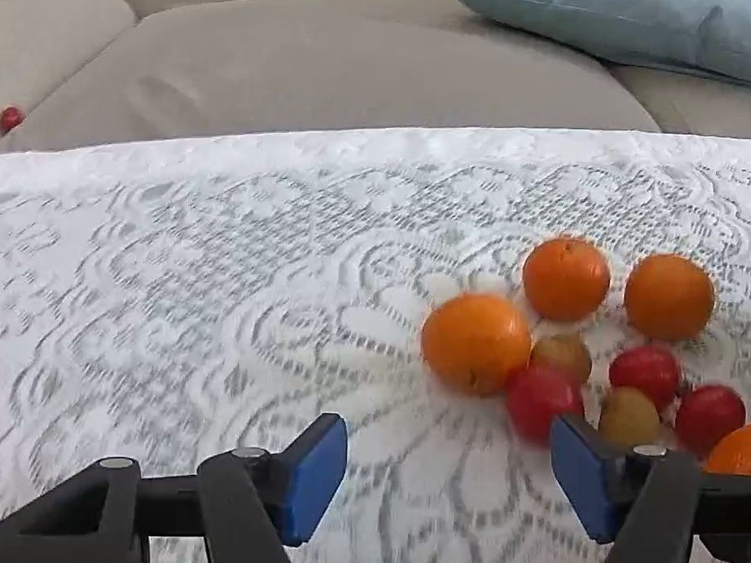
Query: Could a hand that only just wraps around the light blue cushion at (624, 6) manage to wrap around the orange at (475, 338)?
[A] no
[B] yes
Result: B
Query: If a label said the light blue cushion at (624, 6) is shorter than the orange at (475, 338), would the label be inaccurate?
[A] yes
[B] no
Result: A
